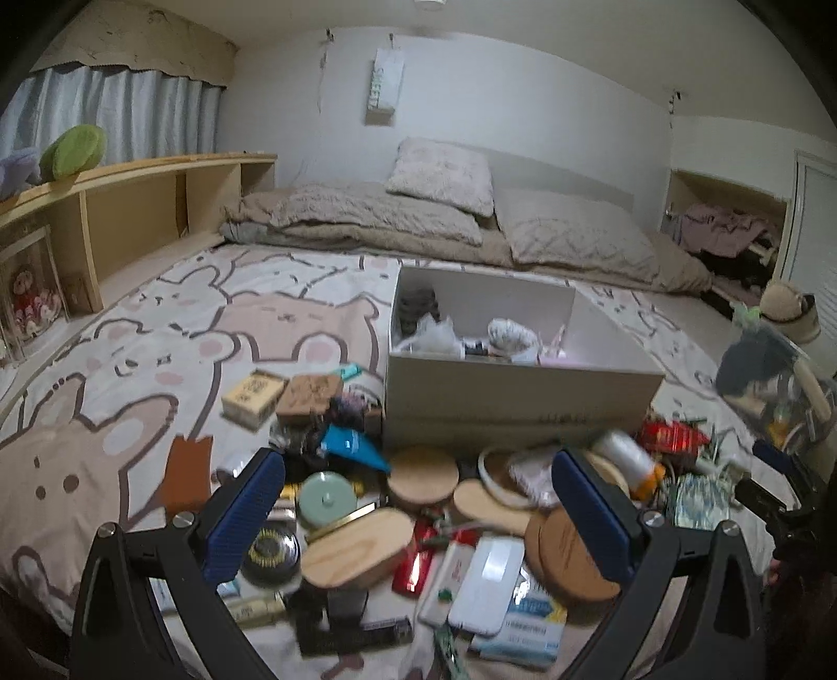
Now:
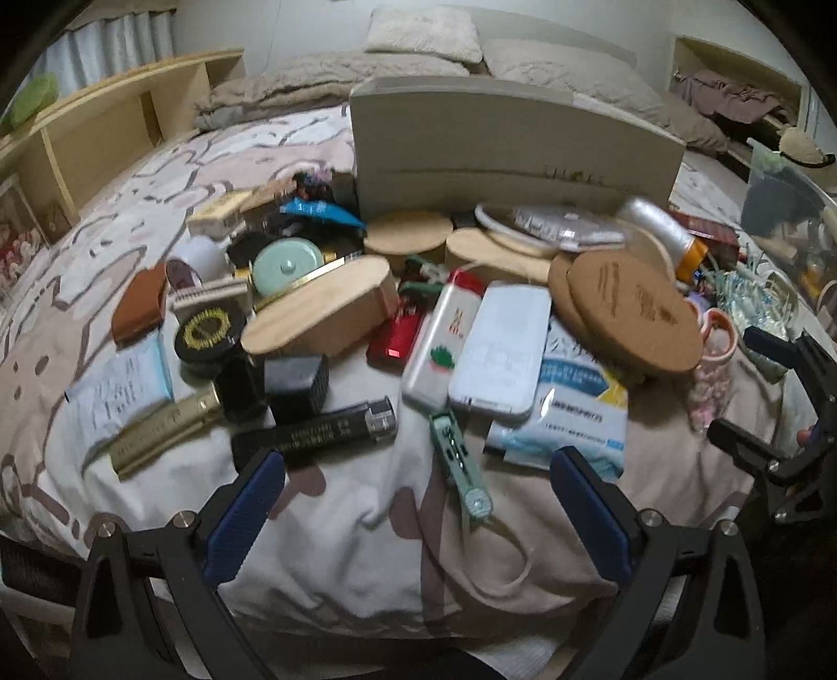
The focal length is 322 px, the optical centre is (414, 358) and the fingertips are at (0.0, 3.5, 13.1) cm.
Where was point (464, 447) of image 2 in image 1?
[456, 650]
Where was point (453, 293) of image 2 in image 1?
[456, 549]
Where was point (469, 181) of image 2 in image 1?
[476, 427]
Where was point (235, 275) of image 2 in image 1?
[282, 493]
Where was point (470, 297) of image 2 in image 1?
[467, 550]
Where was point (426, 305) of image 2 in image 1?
[435, 550]
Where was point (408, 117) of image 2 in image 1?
[435, 381]
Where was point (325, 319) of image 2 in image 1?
[367, 570]
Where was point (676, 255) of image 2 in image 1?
[636, 482]
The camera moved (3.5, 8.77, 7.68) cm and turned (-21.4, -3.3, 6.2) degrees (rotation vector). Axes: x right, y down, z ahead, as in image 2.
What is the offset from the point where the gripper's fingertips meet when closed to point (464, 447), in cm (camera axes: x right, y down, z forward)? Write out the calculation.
Same point in image 1: (456, 650)
Lens distortion: too large to triangulate
Depth ≈ 12.6 cm
Right of the camera = (x − centre x) × depth ÷ focal length = (464 − 414) × 12.6 ÷ 322 = 2.0 cm
Down from the camera = (y − centre y) × depth ÷ focal length = (447 − 358) × 12.6 ÷ 322 = 3.5 cm
Offset = (right, down, depth) − fingertips = (2.0, 3.5, 12.6) − (0.0, 3.5, 13.1) = (2.0, 0.0, -0.5) cm
Between the fingers? maybe
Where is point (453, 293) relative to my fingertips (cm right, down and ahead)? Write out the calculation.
Same point in image 1: (456, 549)
Lens distortion: too large to triangulate
Depth ≈ 16.8 cm
Right of the camera = (x − centre x) × depth ÷ focal length = (453 − 414) × 16.8 ÷ 322 = 2.0 cm
Down from the camera = (y − centre y) × depth ÷ focal length = (293 − 358) × 16.8 ÷ 322 = -3.4 cm
Offset = (right, down, depth) − fingertips = (2.0, -3.4, 16.8) − (0.0, 3.5, 13.1) = (2.0, -6.9, 3.7) cm
Between the fingers? no
